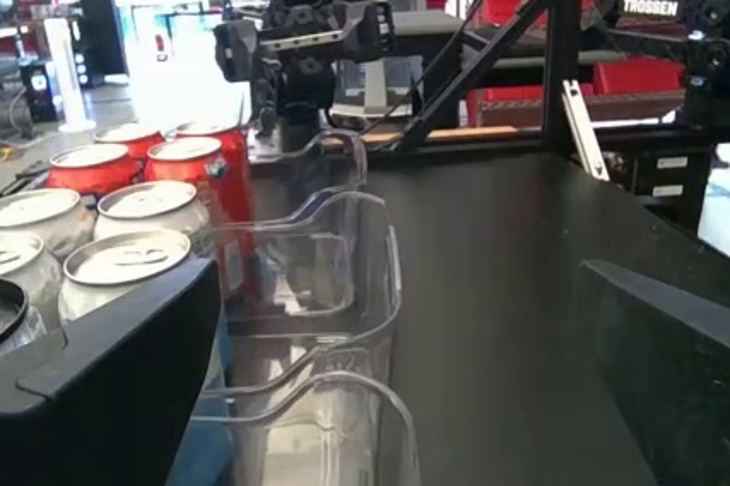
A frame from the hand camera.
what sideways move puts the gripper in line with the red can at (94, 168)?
Maybe 203 millimeters left.
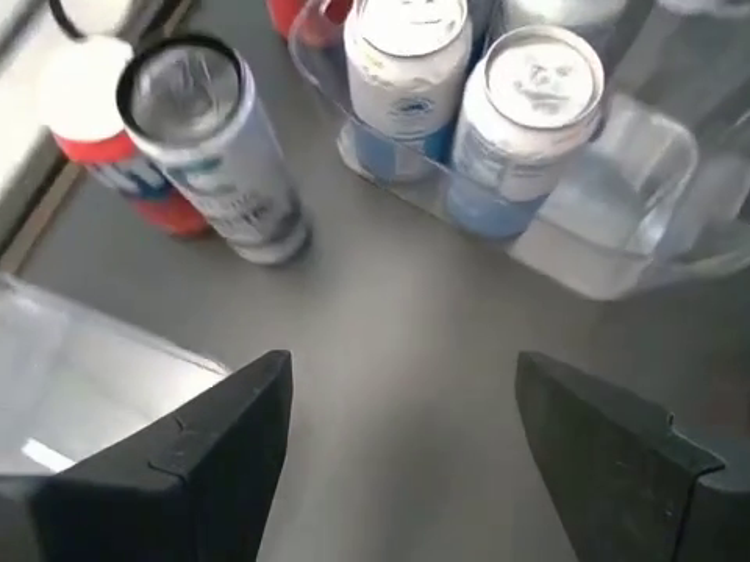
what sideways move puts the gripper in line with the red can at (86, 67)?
Maybe 150 millimeters left.
